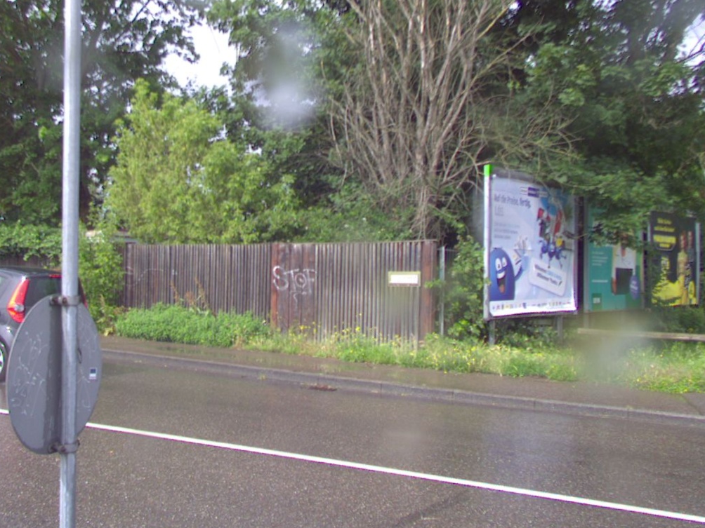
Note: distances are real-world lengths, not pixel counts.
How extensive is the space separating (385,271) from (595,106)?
225 inches

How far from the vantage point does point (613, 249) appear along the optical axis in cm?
1757

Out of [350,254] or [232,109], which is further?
[232,109]

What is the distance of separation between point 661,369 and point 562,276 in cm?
467

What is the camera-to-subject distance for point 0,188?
2793cm

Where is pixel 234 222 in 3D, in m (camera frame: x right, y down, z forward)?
(-2.58, -0.89, 15.18)

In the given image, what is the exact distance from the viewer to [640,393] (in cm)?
1052

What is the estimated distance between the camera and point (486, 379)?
1126 cm

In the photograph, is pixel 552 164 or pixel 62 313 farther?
pixel 552 164

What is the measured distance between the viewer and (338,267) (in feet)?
43.5

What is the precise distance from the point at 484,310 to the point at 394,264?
5.80 feet

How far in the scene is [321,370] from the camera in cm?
1320

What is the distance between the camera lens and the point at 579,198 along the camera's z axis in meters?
15.9

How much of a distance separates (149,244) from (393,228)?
7.58 m

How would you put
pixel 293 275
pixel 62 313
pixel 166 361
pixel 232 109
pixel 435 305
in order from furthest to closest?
pixel 232 109 > pixel 293 275 > pixel 435 305 > pixel 166 361 > pixel 62 313

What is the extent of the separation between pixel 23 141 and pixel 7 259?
46.9 feet

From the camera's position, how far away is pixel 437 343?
12.1 meters

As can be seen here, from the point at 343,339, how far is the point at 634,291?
29.4 ft

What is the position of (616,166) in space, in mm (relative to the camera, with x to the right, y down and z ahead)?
(5045, -1866, 14930)

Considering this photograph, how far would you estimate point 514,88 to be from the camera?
17.4 meters

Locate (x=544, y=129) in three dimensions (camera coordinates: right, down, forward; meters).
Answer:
(3.70, -2.60, 14.79)

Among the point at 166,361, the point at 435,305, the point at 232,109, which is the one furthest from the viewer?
the point at 232,109
